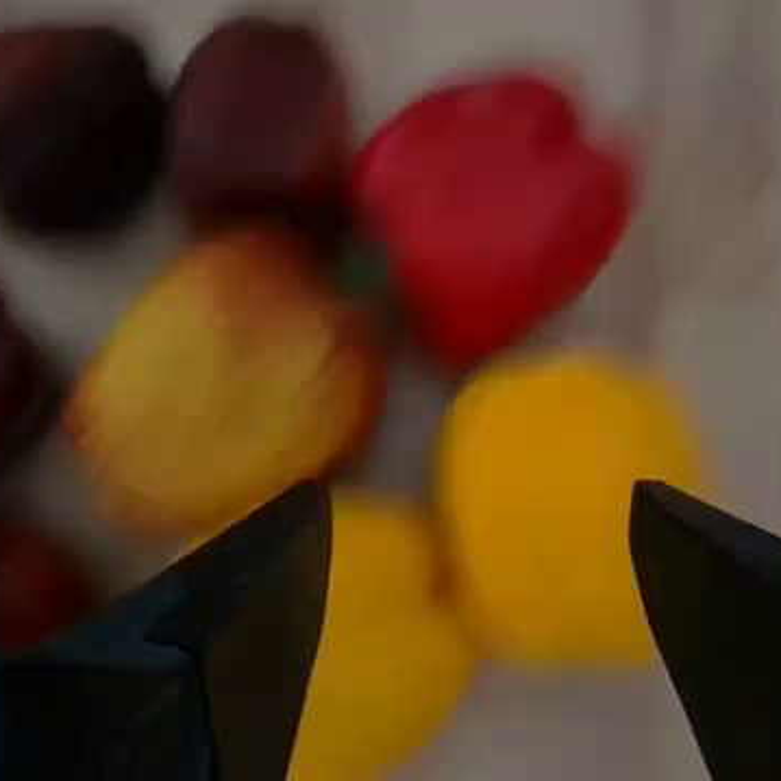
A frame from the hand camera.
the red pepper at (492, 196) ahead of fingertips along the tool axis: 94 mm
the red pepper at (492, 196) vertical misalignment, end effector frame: up 42 mm
